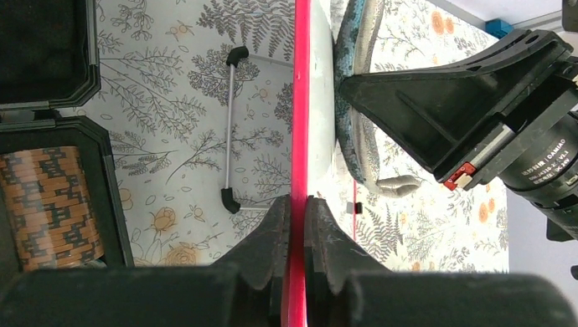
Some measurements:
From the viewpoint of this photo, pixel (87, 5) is 198 mm away.
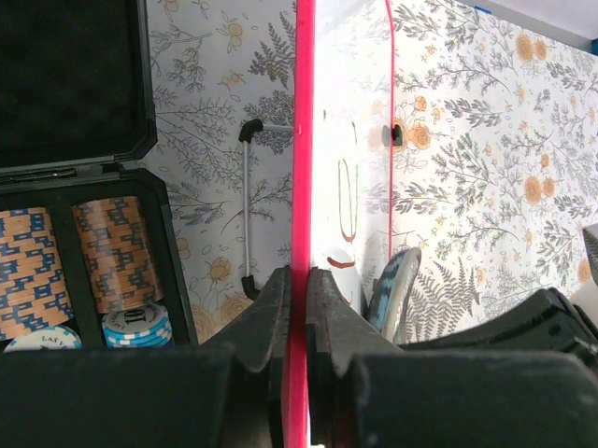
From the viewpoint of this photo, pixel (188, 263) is 330 mm away.
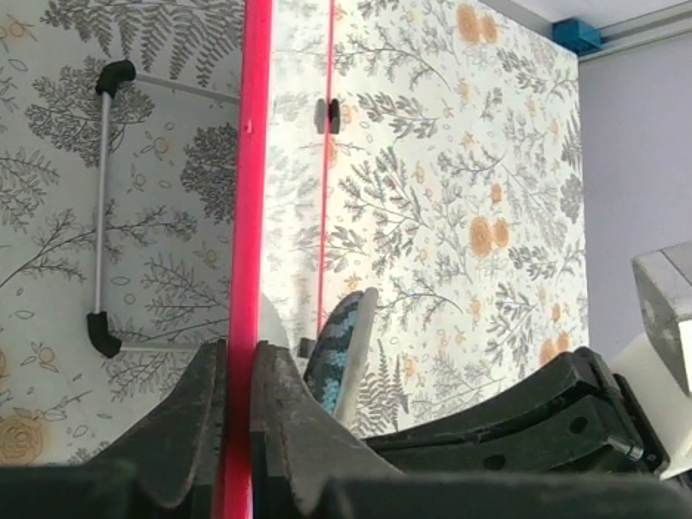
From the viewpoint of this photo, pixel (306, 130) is 453 mm away.
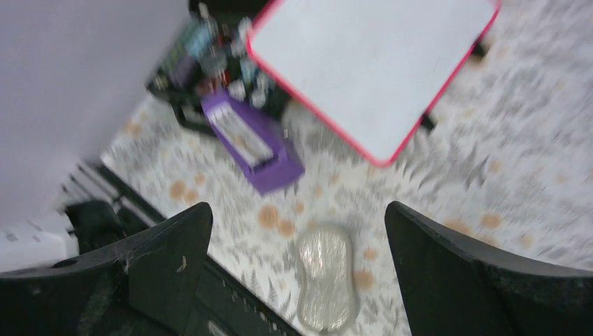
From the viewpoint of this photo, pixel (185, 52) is 654 mm away.
